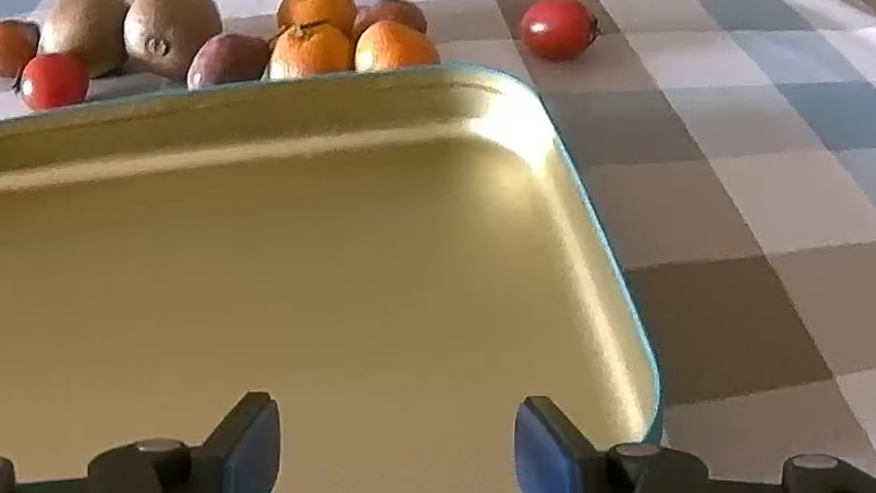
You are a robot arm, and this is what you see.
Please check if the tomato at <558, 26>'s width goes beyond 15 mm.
yes
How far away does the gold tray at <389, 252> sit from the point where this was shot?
approximately 292 mm
